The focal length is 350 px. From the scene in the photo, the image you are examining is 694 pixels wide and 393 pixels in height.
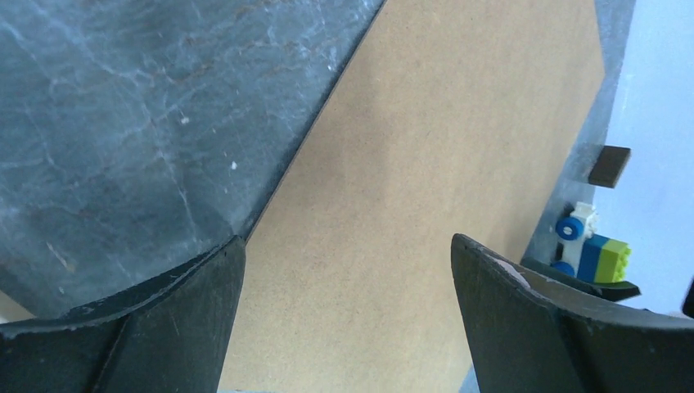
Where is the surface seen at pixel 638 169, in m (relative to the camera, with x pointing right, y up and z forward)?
(0.402, 0.041, 0.492)

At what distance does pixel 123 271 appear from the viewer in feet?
0.420

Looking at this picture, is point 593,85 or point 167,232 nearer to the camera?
point 167,232

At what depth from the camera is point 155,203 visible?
12.9cm

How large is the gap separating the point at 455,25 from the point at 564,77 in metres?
0.189

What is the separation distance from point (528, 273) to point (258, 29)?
128mm

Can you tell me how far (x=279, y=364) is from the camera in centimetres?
19.0

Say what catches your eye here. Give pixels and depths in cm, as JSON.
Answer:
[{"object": "small dark brown block", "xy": [610, 166], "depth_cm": 46.7}, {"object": "board", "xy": [425, 164], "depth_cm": 22.8}]

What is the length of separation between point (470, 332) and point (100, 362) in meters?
0.107

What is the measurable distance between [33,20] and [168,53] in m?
0.034

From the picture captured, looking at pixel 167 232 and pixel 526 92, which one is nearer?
pixel 167 232

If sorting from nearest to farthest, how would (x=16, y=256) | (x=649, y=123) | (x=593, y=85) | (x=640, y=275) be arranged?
(x=16, y=256) < (x=593, y=85) < (x=649, y=123) < (x=640, y=275)

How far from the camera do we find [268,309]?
6.90 inches

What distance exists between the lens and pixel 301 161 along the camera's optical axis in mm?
165

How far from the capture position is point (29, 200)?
0.106m

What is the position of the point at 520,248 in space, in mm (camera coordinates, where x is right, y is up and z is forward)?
(181, -54, 378)

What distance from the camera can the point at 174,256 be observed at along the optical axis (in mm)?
139

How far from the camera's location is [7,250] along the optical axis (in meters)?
0.106
